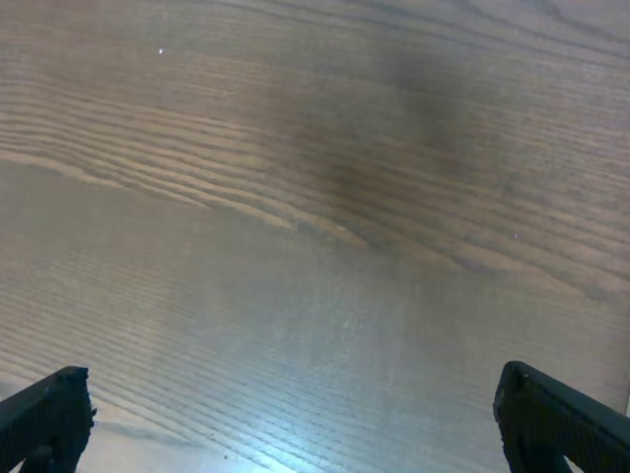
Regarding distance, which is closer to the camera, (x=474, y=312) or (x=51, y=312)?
(x=474, y=312)

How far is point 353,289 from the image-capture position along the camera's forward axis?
33.7 cm

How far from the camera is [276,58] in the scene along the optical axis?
386 millimetres

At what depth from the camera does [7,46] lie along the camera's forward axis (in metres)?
0.41

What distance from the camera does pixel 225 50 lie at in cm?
39.2

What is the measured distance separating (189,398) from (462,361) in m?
0.21

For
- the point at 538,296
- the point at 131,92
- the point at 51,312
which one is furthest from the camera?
the point at 131,92

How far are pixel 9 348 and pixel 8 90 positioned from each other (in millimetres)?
254

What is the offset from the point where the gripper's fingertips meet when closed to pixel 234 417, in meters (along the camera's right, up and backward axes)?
(-0.054, -0.104, -0.227)

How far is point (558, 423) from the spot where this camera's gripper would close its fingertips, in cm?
5.3

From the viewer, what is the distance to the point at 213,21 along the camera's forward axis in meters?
0.40

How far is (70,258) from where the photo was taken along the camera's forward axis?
0.36m

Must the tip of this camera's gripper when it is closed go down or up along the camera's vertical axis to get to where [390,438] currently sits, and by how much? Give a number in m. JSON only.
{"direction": "down", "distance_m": 0.112}

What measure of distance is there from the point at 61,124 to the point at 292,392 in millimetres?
325

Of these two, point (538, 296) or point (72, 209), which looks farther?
point (72, 209)

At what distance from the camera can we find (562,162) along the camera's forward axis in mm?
347

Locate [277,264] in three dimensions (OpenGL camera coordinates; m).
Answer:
(-0.031, -0.023, -0.345)

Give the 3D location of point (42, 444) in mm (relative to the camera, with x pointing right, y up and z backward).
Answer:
(-53, -40, -78)

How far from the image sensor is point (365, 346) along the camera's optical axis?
1.073ft

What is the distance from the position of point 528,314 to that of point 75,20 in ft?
1.62

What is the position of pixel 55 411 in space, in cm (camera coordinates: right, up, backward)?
(-5.2, -3.5, -8.1)

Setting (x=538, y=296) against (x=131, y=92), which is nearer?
(x=538, y=296)

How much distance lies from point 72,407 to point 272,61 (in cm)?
35.7

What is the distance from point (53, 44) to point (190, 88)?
0.16 m

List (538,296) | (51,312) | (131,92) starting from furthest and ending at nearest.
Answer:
(131,92) → (51,312) → (538,296)

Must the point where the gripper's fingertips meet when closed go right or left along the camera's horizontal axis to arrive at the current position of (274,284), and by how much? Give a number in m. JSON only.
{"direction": "left", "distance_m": 0.025}

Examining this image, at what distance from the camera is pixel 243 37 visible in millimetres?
393
